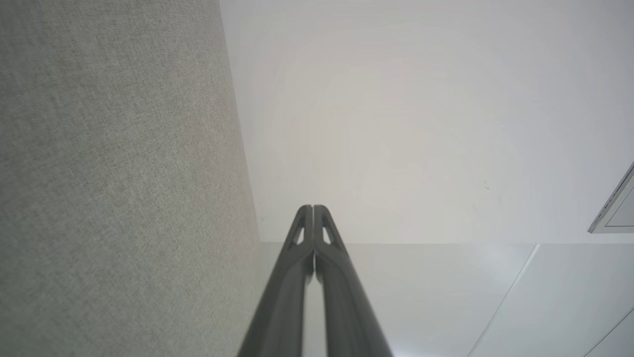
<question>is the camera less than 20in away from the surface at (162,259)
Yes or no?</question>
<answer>Yes.</answer>
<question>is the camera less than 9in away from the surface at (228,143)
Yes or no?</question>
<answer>No.</answer>
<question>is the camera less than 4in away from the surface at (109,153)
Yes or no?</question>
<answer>No.</answer>
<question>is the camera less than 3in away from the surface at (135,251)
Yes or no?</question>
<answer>No.</answer>
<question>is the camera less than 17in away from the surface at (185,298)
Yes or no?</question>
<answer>Yes.</answer>
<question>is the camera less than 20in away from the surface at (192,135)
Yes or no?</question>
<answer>Yes.</answer>
